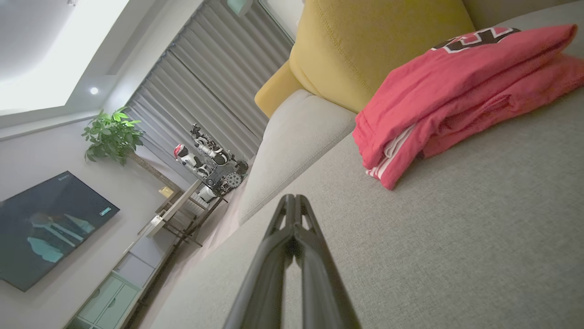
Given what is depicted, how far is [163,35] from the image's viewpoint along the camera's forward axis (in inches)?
128.31

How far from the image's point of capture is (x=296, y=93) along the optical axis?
8.192 feet

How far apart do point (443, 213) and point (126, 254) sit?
2742 mm

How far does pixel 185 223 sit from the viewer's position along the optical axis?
3.14m

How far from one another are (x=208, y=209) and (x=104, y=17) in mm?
2615

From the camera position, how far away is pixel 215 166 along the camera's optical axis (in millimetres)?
3244

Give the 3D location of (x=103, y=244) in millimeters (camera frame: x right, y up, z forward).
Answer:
(-2029, -668, 2352)

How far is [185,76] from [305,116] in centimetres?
329.8

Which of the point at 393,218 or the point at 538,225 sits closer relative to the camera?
the point at 538,225

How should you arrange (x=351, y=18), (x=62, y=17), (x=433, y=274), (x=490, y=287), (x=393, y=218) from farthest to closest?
(x=62, y=17), (x=351, y=18), (x=393, y=218), (x=433, y=274), (x=490, y=287)

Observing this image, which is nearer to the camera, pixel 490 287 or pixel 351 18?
pixel 490 287

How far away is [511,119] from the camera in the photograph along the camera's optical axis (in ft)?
0.69

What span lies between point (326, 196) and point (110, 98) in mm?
4660

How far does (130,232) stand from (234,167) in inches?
58.93

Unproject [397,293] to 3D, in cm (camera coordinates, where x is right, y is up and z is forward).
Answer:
(8.7, -9.2, 18.5)

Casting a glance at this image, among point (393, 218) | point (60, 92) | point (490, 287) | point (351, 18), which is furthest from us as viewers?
point (60, 92)

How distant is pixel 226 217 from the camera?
2362 millimetres

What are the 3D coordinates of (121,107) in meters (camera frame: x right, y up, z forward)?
(-2.839, 1.246, 3.652)

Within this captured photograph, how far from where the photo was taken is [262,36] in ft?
10.95

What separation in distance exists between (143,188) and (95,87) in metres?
1.67

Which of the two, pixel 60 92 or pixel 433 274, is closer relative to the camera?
pixel 433 274

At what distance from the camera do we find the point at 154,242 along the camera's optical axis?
246.9cm

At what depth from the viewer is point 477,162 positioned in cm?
20.9
